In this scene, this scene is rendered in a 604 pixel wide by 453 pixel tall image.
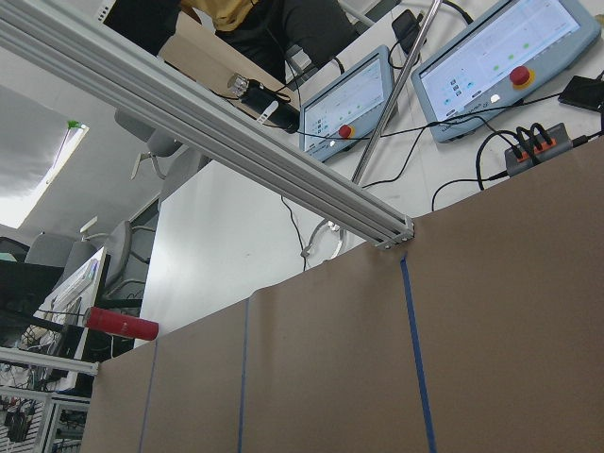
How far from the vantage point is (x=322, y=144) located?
1077 millimetres

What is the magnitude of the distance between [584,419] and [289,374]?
1.502ft

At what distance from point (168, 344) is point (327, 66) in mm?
878

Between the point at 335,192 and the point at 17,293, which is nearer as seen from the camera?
the point at 335,192

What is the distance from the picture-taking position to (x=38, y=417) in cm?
185.8

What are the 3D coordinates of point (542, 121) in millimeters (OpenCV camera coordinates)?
(384, -167, 700)

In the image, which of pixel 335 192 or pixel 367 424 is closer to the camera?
pixel 335 192

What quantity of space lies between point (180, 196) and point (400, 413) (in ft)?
4.39

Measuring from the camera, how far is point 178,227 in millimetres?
1622

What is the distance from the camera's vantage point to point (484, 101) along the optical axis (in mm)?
761

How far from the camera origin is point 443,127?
808 millimetres

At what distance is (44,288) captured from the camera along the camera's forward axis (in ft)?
6.69

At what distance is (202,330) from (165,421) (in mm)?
221

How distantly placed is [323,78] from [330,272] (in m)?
0.67

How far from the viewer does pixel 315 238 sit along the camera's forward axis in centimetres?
101.1

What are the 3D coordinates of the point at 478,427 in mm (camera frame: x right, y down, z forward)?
(204, 236, 509)

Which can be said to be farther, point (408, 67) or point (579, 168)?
point (408, 67)

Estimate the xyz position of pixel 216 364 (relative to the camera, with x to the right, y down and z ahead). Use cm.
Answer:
(-18.7, 30.2, 94.2)

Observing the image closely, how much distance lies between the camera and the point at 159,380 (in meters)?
1.10

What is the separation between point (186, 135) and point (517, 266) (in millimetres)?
427

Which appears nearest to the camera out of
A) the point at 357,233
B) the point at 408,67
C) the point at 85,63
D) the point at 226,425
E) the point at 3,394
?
the point at 85,63

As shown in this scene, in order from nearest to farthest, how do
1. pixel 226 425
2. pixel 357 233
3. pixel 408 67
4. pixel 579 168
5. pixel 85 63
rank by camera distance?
1. pixel 85 63
2. pixel 579 168
3. pixel 357 233
4. pixel 226 425
5. pixel 408 67

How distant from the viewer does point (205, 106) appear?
446 mm
